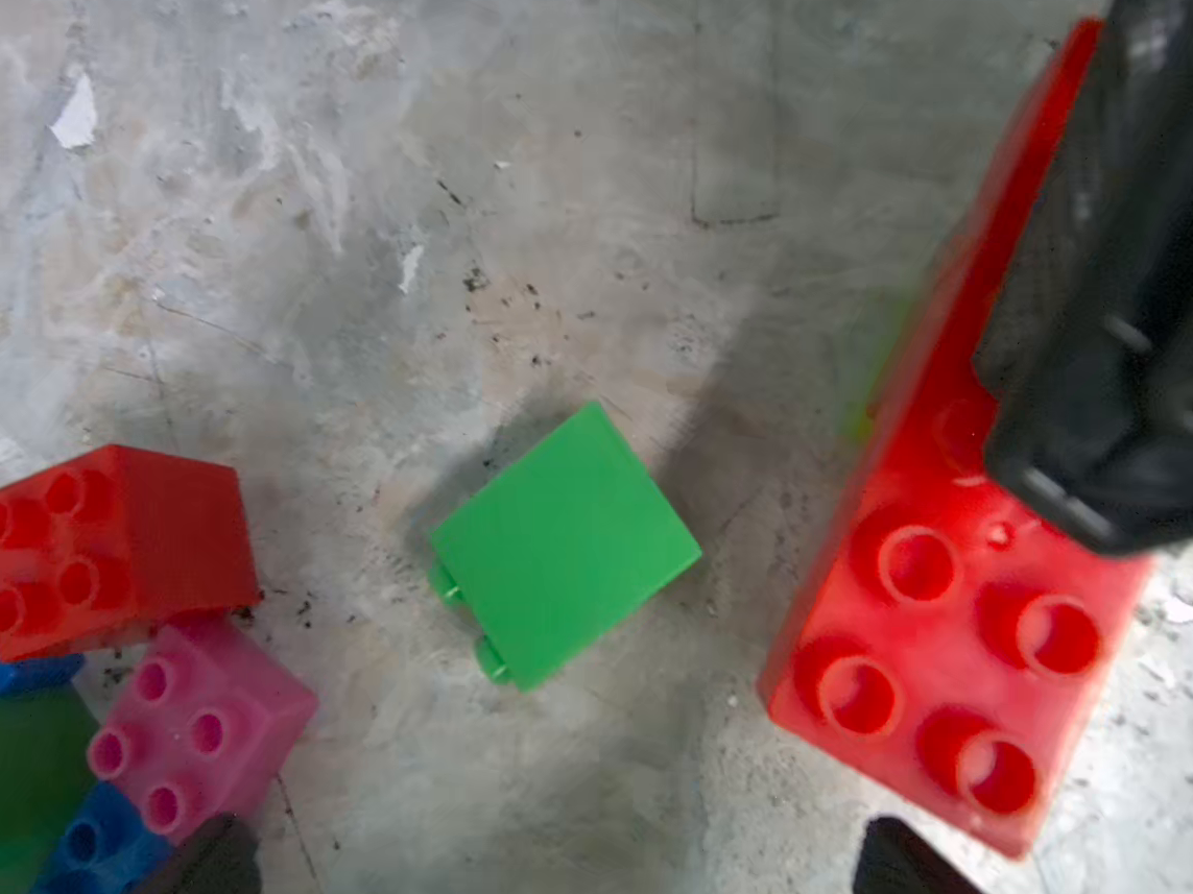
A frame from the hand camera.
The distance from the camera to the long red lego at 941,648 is 9.6 centimetres.
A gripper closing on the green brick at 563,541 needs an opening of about 3.9 centimetres.
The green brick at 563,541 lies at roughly 12.1 centimetres from the camera.
